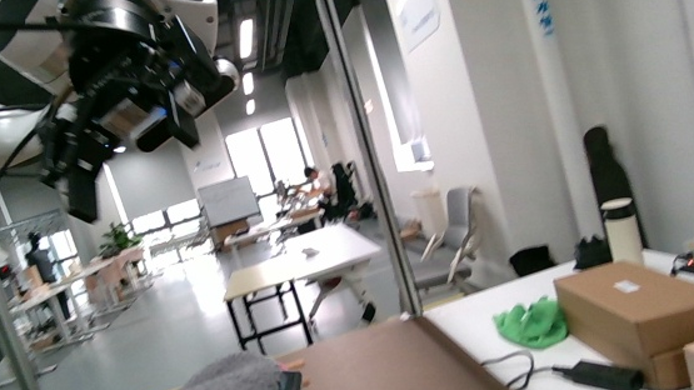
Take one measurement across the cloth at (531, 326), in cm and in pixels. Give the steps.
Actual size: about 9.1 cm
Opposite edges: (526, 310), (538, 347)
Size in the image = sqrt((538 - 526)^2 + (347 - 310)^2) = 39 px
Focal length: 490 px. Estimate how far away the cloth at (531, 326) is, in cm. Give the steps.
Distance from the camera = focal length * actual size / size in the image = 490 * 9.1 / 39 = 114.3 cm
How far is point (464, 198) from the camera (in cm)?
293.4
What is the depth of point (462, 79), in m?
2.69
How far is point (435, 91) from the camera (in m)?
3.06
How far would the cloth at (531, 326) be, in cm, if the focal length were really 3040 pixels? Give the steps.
Distance from the camera = focal length * actual size / size in the image = 3040 * 9.1 / 39 = 709.3 cm
